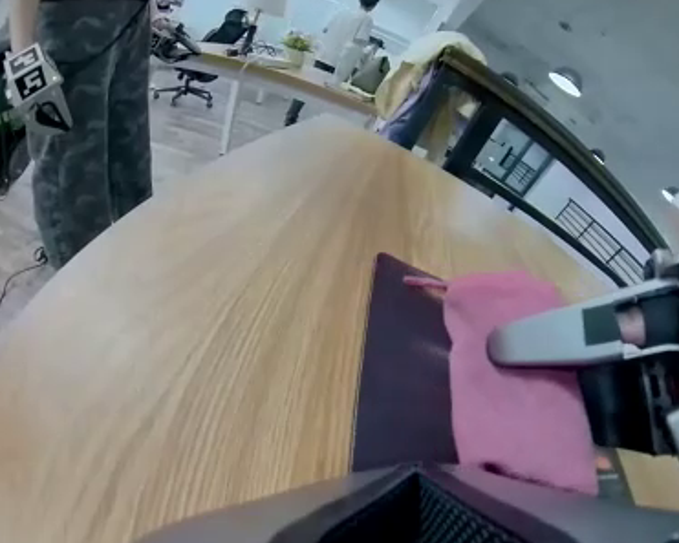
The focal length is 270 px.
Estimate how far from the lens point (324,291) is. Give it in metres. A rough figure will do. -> Depth: 0.16 metres.
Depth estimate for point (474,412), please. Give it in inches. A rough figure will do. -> 5 inches from the camera.
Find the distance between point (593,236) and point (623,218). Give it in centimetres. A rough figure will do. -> roughly 549 centimetres
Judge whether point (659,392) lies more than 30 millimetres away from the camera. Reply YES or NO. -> YES
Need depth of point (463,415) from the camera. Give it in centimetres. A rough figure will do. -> 12 centimetres.
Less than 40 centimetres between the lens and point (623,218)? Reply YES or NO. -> NO
